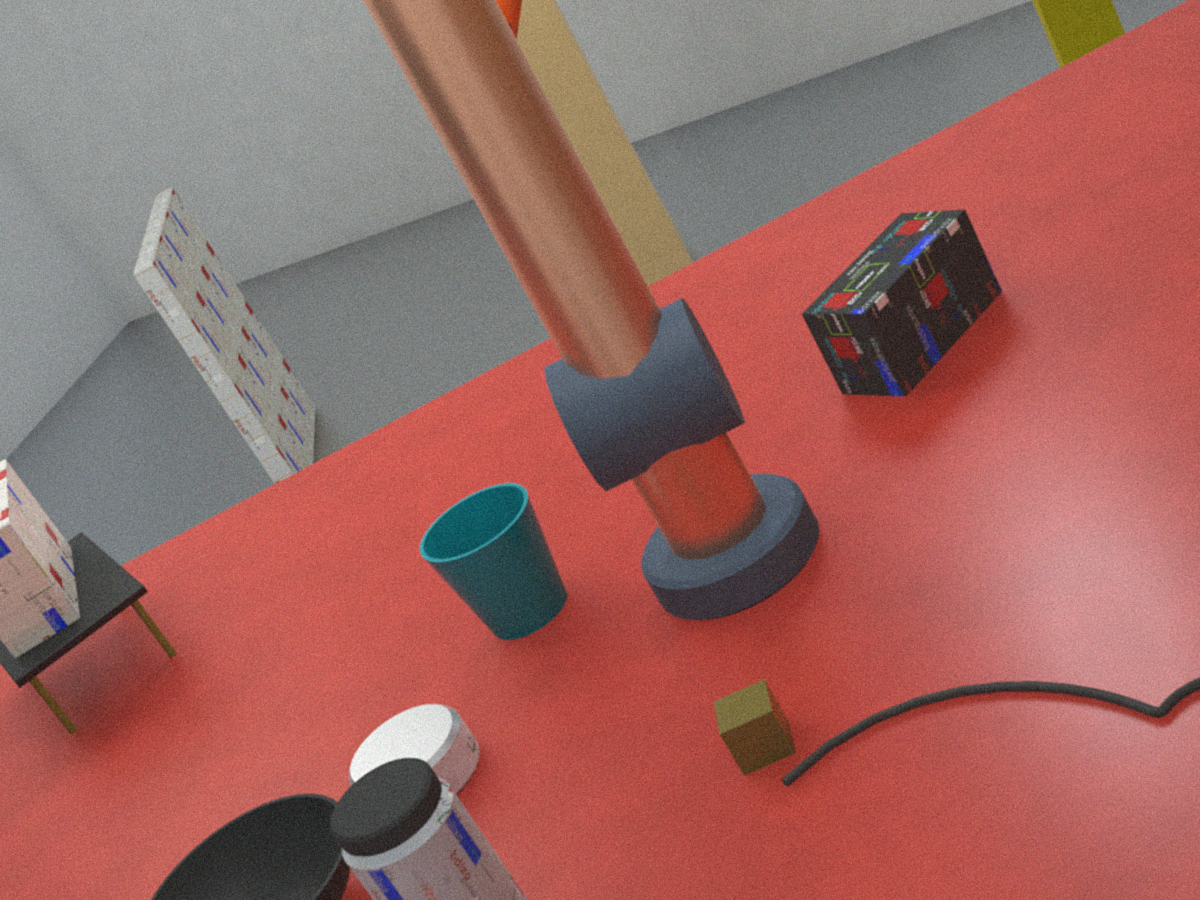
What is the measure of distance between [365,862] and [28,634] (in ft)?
2.168

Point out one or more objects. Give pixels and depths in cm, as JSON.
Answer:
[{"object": "box", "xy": [903, 303], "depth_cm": 144.3}]

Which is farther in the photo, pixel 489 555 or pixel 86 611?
pixel 86 611

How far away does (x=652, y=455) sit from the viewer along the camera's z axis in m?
1.281

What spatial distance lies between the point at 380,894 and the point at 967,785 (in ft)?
1.065

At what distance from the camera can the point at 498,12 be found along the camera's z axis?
1208 mm

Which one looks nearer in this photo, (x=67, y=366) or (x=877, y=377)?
(x=877, y=377)

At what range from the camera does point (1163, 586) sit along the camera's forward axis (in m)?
1.128

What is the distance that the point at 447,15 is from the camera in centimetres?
118.3

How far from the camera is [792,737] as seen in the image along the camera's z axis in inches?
46.37

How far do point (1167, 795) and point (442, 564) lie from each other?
570 millimetres

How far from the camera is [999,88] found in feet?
13.038

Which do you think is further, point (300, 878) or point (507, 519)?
point (507, 519)

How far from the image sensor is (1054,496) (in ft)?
4.115

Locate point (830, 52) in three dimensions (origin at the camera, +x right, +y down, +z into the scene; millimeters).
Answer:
(521, -899, 4503)

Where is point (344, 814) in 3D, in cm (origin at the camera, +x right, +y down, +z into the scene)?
(-14.1, 20.1, 109.9)

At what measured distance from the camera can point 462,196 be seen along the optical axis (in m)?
5.033

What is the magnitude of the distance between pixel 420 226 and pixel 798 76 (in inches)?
42.25
